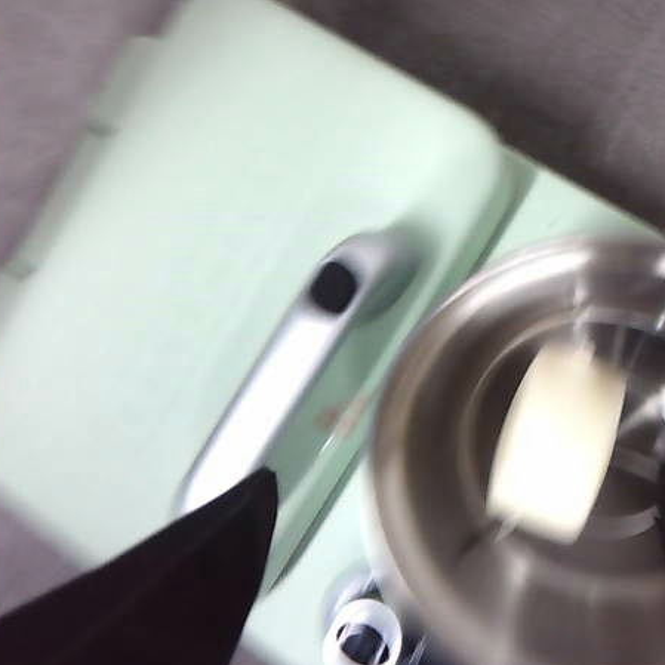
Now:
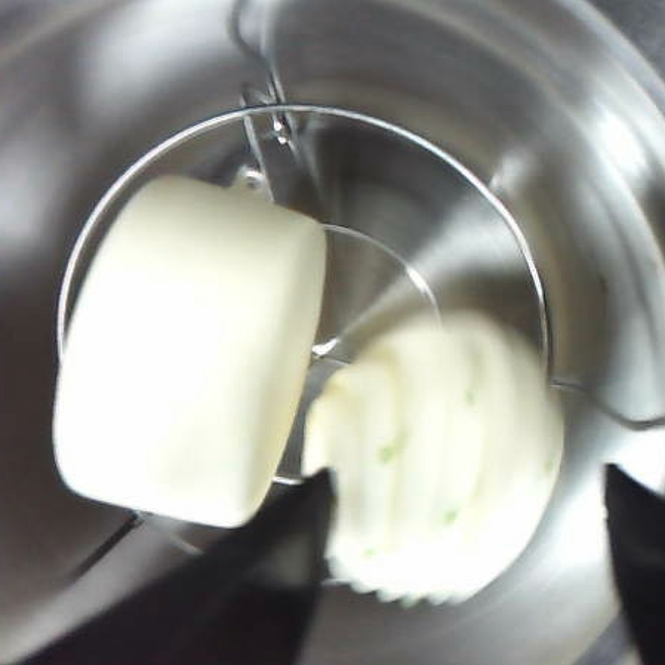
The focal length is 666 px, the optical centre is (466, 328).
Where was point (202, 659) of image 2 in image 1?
on the gripper
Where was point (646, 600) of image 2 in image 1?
on the gripper
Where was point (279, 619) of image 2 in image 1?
on the gripper
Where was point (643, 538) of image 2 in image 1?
on the gripper
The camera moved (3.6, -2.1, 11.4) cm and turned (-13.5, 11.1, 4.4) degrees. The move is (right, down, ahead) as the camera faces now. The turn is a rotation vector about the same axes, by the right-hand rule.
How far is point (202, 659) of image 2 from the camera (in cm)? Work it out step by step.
In image 1: it moves with the camera, so can't triangulate
Depth ≈ 7.5 cm
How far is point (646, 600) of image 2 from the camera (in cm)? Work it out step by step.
In image 1: it moves with the camera, so can't triangulate
Depth ≈ 10.1 cm
